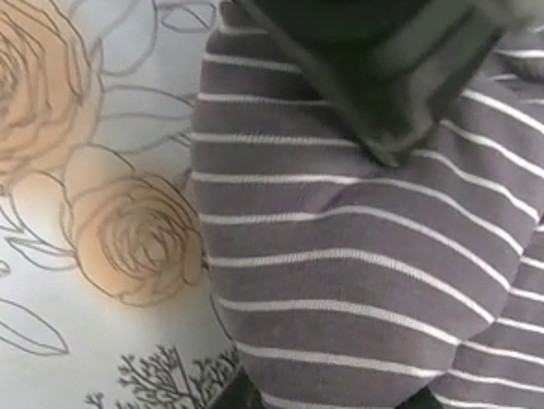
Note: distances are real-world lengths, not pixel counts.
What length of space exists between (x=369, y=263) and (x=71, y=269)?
69mm

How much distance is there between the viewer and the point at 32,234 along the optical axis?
0.486ft

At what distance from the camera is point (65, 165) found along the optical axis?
5.77 inches

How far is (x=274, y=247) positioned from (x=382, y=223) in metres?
0.017

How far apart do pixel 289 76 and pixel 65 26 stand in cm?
5.4

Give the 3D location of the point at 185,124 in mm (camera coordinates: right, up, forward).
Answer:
(-16, 15, 146)

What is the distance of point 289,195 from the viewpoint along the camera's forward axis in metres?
0.110

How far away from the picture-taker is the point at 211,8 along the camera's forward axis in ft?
0.469

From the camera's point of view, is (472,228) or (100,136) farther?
(100,136)

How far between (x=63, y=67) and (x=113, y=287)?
1.72 inches

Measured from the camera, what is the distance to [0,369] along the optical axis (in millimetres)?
152

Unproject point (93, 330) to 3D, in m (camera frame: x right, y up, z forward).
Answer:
(-0.037, -0.026, 0.151)

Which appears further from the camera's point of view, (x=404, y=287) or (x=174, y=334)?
(x=174, y=334)

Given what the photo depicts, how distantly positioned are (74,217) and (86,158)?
0.47 inches

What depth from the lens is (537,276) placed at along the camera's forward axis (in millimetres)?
138

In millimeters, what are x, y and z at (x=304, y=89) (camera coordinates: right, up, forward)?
(5, 17, 110)

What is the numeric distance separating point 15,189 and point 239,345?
0.202ft

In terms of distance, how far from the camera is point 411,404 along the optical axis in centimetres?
10.9

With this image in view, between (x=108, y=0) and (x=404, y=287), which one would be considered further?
(x=108, y=0)

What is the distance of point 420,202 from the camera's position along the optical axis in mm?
112

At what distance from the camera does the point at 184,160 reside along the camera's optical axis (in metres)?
0.147
